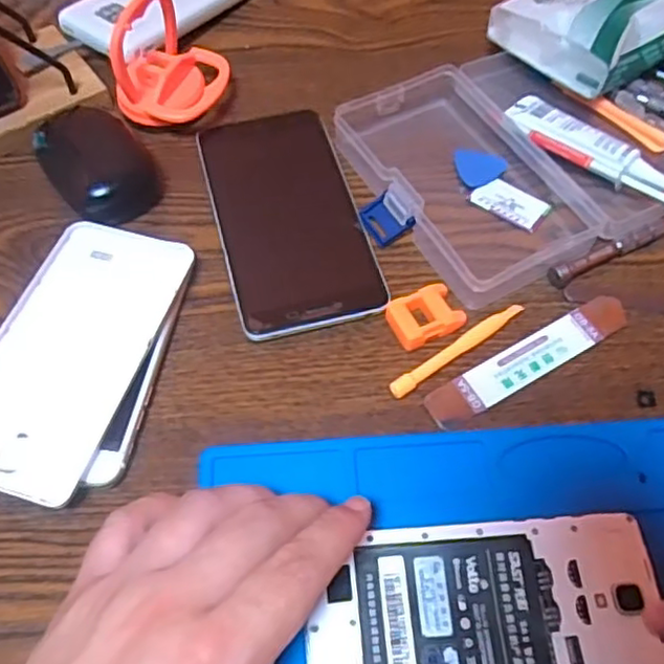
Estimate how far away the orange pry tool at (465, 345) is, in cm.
34.2
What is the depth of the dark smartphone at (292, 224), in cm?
38.4
